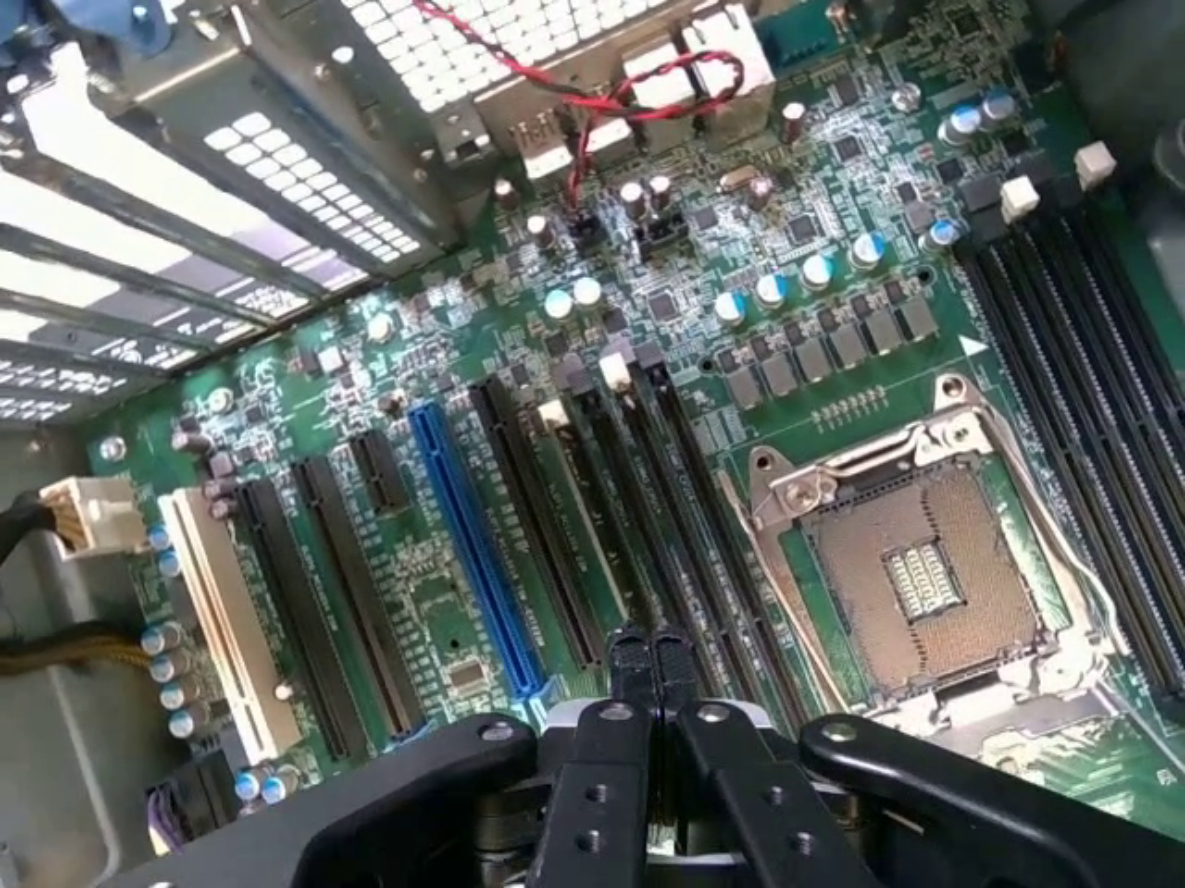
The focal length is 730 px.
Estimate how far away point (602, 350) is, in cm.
21.2
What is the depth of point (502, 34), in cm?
17.1
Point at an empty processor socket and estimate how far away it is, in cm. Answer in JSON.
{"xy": [919, 576], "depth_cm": 20.4}
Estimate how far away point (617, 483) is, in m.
0.21
